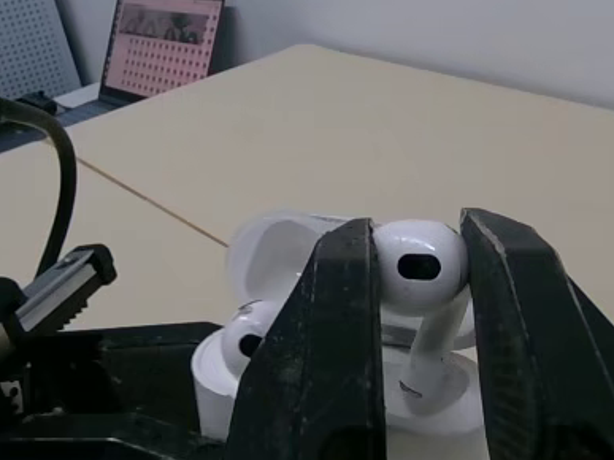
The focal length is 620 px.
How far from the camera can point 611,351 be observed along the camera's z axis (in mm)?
65

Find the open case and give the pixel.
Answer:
(214, 375)

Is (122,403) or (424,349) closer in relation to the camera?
(424,349)

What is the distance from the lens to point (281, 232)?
13.4 cm

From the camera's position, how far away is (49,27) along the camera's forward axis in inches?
47.03

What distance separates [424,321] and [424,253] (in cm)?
1.3

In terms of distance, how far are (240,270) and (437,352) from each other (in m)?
0.059

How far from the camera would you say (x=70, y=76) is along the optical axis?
4.111 ft

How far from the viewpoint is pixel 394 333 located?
102 millimetres

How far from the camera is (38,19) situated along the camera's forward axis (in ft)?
3.853

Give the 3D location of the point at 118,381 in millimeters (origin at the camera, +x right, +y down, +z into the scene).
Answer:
(-40, 32, 142)

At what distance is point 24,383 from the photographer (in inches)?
5.49

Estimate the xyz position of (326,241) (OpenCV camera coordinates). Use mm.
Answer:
(3, 2, 86)

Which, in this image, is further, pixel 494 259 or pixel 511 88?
pixel 511 88

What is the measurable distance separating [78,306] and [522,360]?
123 millimetres

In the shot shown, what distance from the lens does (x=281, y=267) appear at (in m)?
0.136

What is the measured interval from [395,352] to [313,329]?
1.51 inches

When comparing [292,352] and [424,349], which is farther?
[424,349]
